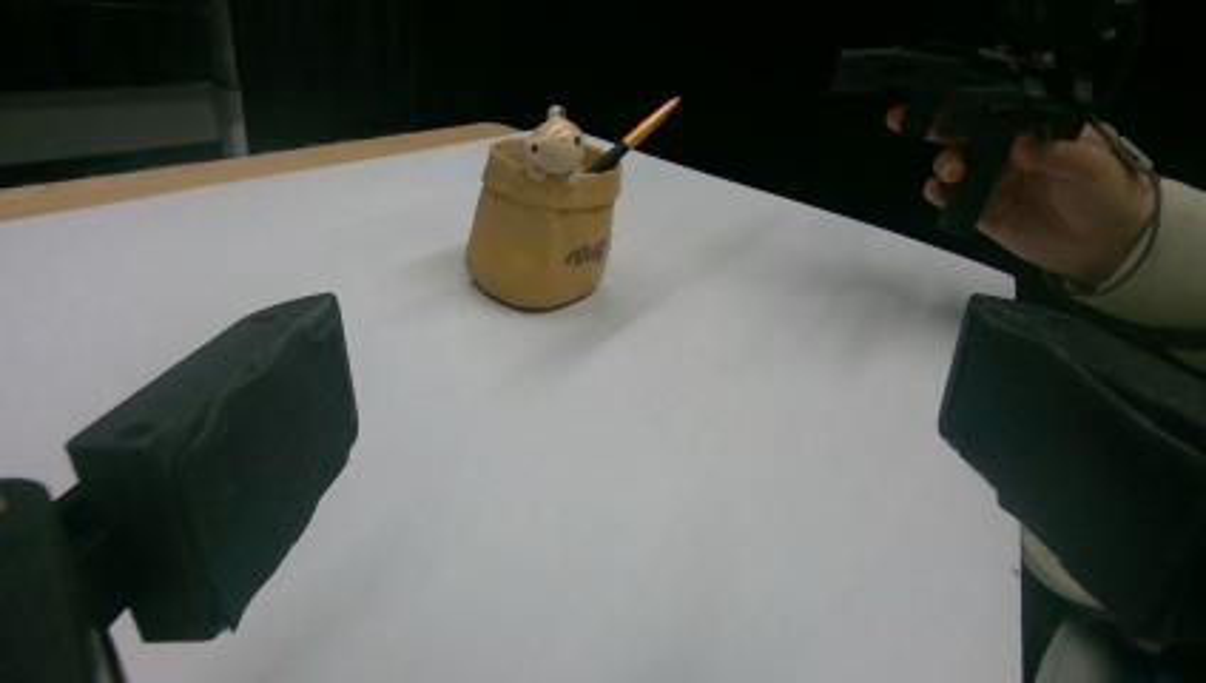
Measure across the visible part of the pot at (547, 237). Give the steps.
Real span ≈ 7.6 cm
Edge pixels: (476, 214), (609, 245)
Span in pixels = sqrt((609 - 476)^2 + (245 - 214)^2) = 137 px
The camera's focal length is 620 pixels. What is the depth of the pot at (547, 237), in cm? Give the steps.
Distance = focal length * real span / span in pixels = 620 * 7.6 / 137 = 34.4 cm
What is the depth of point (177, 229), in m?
0.36
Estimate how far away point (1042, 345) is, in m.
0.07
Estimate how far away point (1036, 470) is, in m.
0.07
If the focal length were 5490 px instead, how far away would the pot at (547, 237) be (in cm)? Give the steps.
Distance = focal length * real span / span in pixels = 5490 * 7.6 / 137 = 304.6 cm
